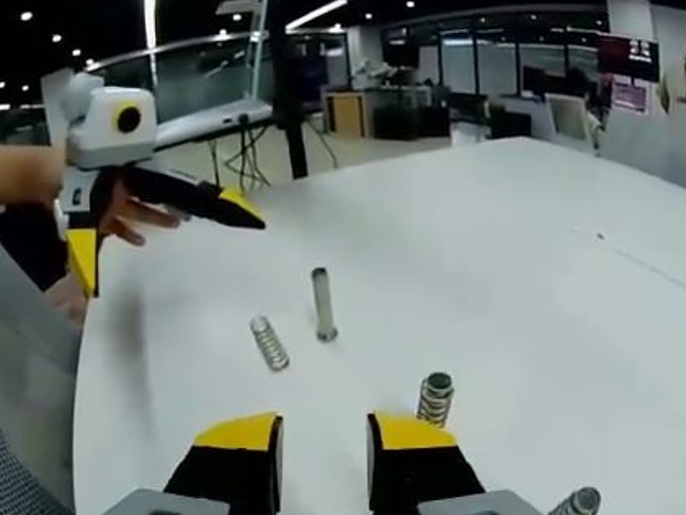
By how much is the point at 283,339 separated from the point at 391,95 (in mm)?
5534

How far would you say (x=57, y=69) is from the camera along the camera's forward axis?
3788 millimetres

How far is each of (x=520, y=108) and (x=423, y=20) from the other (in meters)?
2.56

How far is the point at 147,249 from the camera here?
0.44 metres

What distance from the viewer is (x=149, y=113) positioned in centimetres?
22.2

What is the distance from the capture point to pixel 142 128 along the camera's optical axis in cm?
22.2

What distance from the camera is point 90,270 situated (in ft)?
0.54

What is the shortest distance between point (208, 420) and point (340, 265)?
0.21 metres

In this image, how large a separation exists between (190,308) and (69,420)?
16.0cm

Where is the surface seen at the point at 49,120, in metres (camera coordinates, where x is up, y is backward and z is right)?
(2.429, -3.986, -4.923)

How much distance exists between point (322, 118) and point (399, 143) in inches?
57.74

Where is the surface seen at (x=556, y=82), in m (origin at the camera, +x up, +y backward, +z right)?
(2.363, -3.624, 2.947)

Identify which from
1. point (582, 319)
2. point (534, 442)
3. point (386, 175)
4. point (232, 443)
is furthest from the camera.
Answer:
point (386, 175)

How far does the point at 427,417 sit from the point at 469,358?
87 millimetres

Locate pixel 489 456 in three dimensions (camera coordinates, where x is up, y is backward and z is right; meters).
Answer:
(-0.108, -0.157, 0.083)

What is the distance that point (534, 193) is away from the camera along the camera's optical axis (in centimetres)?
52.0

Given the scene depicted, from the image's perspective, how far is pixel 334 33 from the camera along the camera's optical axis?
5.26 metres

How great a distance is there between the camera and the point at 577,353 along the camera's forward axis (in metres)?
0.21

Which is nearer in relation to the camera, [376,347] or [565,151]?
[376,347]

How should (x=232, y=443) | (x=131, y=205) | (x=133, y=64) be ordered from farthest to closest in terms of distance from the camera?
(x=133, y=64), (x=131, y=205), (x=232, y=443)

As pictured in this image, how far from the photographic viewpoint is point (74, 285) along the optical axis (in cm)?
68.4

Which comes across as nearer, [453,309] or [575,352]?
[575,352]
